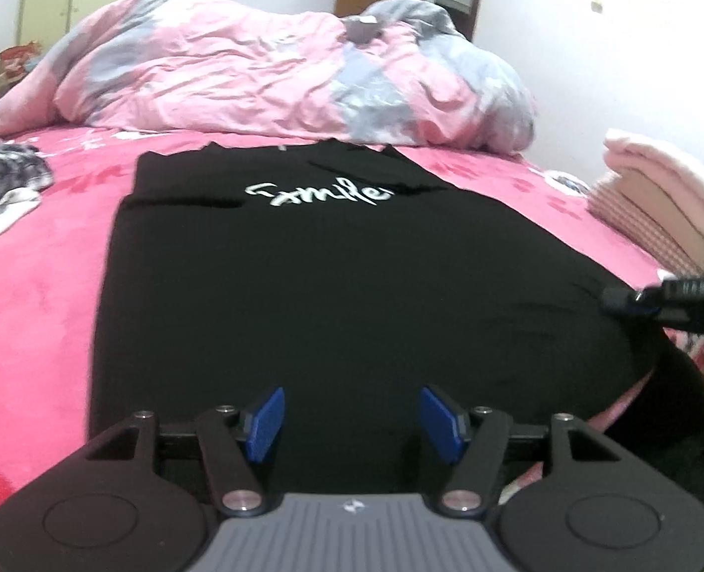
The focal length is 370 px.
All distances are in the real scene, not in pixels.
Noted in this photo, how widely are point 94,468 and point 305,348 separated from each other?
0.144 meters

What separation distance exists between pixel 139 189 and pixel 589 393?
46.5 cm

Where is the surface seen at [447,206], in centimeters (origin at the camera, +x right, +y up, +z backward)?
(11.4, 9.6, -42.8)

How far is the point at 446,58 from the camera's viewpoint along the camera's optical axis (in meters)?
0.781

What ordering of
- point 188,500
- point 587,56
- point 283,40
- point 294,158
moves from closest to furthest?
point 188,500 < point 294,158 < point 283,40 < point 587,56

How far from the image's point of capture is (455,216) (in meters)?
0.402

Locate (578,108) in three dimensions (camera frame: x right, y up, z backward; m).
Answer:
(1.045, 0.835, -1.340)

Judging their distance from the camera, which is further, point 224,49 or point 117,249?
point 224,49

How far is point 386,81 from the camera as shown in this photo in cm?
68.4

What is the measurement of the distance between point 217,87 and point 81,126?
397 millimetres

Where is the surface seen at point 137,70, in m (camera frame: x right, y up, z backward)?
(-0.500, 0.513, -0.653)

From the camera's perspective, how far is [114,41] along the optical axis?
626 millimetres

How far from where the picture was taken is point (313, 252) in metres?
0.291

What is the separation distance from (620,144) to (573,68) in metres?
1.288

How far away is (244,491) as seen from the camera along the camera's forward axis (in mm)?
61

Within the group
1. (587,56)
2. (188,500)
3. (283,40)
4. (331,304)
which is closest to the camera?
(188,500)

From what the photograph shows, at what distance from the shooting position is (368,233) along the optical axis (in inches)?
13.12

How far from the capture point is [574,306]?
281 millimetres

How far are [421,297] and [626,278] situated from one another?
1.023ft

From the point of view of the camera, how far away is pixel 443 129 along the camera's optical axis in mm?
730

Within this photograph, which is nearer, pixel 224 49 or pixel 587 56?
pixel 224 49

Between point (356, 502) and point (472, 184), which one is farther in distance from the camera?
point (472, 184)

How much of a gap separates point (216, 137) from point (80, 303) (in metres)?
0.488
